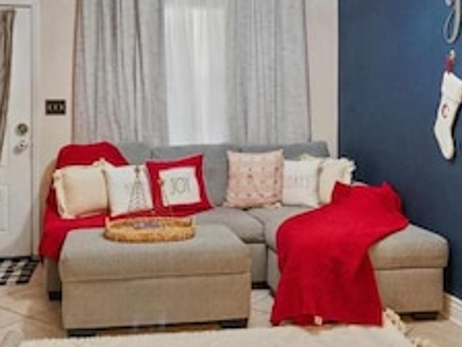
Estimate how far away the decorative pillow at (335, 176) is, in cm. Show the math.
Edges: (328, 157), (328, 203)
Actual span ≈ 31.7 cm
Apparent span = 203 - 157 = 46 px
Focal length ≈ 590 px
Distance from the camera = focal length · actual span / apparent span = 590 · 31.7 / 46 = 406.6 cm
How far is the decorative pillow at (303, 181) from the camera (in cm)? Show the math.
Edges: (302, 156), (302, 207)
Actual span ≈ 35.6 cm
Apparent span = 207 - 156 = 51 px
Distance from the camera = focal length · actual span / apparent span = 590 · 35.6 / 51 = 411.8 cm
